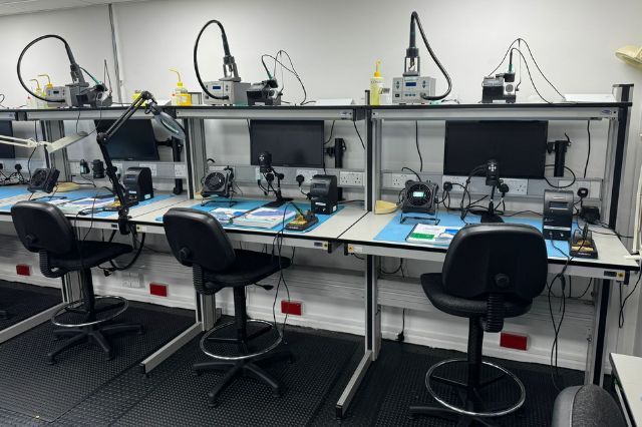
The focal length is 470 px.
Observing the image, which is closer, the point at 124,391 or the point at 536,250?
the point at 536,250

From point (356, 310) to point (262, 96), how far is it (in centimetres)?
145

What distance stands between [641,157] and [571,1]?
87 centimetres

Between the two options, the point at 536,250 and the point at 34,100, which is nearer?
the point at 536,250

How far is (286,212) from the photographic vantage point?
267 cm

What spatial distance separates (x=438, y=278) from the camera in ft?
7.16

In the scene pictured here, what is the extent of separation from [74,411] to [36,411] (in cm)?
19

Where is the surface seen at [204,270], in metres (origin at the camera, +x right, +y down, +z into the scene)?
(-0.56, 0.27, 2.29)

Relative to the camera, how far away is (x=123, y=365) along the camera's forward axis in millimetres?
2734

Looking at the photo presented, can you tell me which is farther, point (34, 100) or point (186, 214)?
point (34, 100)

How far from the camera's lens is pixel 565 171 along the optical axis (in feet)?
8.34

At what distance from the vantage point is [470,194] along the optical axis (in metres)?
2.71

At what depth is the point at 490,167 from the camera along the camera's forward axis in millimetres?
2402

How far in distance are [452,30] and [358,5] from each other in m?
0.58

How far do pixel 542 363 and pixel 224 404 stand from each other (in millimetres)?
1765

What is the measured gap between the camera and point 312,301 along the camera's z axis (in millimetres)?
3168

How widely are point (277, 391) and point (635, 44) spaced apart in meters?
2.46

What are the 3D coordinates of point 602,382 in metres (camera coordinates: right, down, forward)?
(1.36, 0.82, 2.29)

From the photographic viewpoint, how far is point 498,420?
220cm

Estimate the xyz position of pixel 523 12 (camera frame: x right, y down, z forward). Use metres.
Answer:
(1.06, -1.05, 2.49)

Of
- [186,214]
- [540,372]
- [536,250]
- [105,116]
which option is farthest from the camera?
[105,116]

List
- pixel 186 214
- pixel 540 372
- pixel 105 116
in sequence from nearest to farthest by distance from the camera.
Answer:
pixel 186 214 < pixel 540 372 < pixel 105 116

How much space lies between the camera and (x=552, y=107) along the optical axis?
2.18 metres
